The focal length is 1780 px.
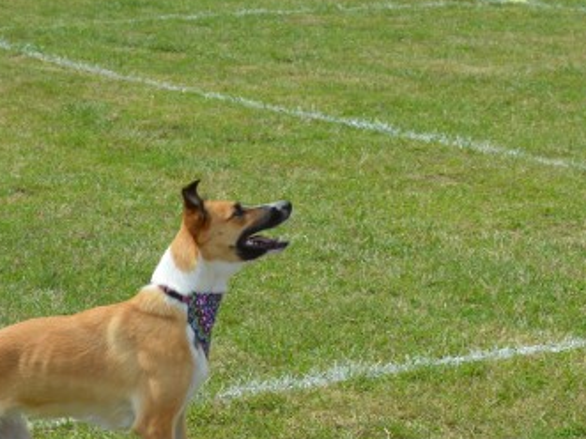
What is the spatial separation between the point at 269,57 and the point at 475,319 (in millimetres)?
6453

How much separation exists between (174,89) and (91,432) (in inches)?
247

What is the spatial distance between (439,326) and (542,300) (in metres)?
0.60

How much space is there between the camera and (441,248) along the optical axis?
26.8 feet

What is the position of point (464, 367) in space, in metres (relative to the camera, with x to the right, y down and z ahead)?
(0.64, 0.55, 6.55)

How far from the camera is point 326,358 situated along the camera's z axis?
6666 millimetres

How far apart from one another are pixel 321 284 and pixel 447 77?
523cm

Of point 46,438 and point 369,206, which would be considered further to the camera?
point 369,206

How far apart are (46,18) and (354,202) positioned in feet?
22.4

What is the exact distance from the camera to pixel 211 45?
13850 millimetres

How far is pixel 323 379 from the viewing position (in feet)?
21.1

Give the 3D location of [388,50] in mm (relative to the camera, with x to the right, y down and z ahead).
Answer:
(737, -1305, 13673)

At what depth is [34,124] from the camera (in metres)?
10.9

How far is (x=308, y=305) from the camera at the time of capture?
288 inches

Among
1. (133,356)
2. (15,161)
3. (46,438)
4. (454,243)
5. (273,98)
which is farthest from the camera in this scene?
(273,98)

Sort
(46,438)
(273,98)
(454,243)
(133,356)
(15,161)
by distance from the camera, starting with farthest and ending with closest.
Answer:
(273,98) → (15,161) → (454,243) → (46,438) → (133,356)

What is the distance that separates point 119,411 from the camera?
487 centimetres

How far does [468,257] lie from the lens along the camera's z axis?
803 centimetres

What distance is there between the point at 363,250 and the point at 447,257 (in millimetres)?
387

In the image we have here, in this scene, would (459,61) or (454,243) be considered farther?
(459,61)

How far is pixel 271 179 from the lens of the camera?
9.53m

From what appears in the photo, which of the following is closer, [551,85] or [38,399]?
[38,399]

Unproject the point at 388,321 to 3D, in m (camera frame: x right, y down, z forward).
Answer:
(0.38, 0.41, 7.11)
